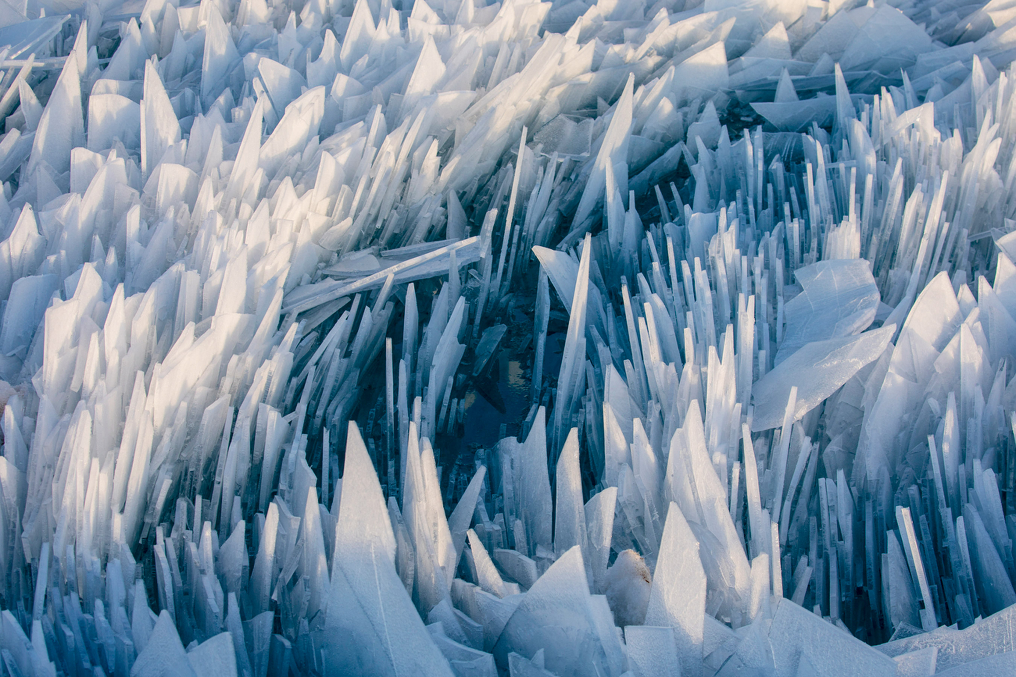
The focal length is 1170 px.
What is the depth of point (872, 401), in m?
2.29
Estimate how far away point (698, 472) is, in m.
2.05
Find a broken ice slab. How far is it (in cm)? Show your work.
Position in the image: (380, 276)
Opposite edges: (282, 307), (478, 248)
Size in the image = √((478 − 282)² + (307 − 248)²) = 205 px
Physical size ≈ 47.9 cm
Distance = focal length × physical size ÷ size in the image = 1170 × 47.9 ÷ 205 = 273.4 cm
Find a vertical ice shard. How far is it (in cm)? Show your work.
Position in the image: (569, 500)
Opposite edges: (569, 549), (572, 428)
Size in the image = √((572 − 569)² + (549 − 428)²) = 121 px
Physical size ≈ 21.4 cm
Distance = focal length × physical size ÷ size in the image = 1170 × 21.4 ÷ 121 = 206.9 cm
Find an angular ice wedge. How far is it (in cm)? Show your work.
Position in the image: (814, 375)
Opposite edges: (752, 419), (894, 327)
Size in the image = √((894 − 752)² + (419 − 327)²) = 169 px
Physical size ≈ 33.4 cm
Distance = focal length × physical size ÷ size in the image = 1170 × 33.4 ÷ 169 = 231.2 cm
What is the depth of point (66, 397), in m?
2.23
